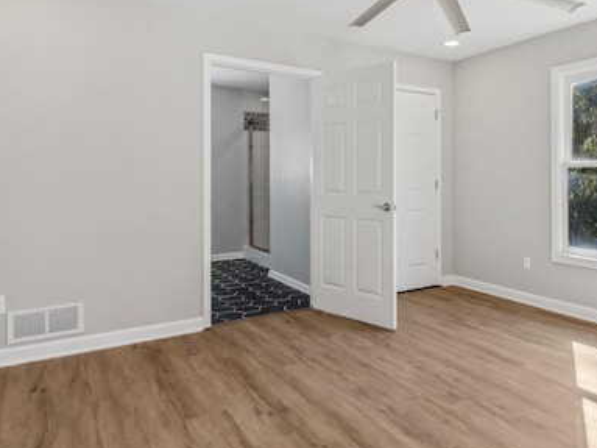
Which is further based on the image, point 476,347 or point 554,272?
point 554,272

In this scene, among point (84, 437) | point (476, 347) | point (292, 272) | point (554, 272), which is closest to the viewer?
point (84, 437)

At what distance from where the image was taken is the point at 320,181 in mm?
4342

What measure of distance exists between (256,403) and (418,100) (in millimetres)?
3586

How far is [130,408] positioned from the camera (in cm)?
272

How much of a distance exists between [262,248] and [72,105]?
381cm

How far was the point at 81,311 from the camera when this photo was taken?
360 centimetres

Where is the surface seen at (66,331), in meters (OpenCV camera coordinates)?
(-1.58, 0.74, 3.57)

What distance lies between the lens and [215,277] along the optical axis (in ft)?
19.6

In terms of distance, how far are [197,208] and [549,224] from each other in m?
3.20

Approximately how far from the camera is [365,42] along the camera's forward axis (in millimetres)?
4470

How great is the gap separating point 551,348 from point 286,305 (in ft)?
8.02

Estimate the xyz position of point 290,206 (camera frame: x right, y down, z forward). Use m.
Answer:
(-0.06, -0.21, 5.32)

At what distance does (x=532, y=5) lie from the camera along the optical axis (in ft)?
10.6

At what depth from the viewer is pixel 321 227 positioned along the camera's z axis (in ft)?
14.3

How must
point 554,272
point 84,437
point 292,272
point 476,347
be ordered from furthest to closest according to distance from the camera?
1. point 292,272
2. point 554,272
3. point 476,347
4. point 84,437

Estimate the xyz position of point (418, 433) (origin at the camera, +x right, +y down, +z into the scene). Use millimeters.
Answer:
(596, 1013, 2233)

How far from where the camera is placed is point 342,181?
4126mm

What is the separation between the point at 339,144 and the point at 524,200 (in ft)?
6.41

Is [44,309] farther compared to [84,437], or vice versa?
[44,309]

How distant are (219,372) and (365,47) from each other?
3.31 metres

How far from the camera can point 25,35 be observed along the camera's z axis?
3333 mm
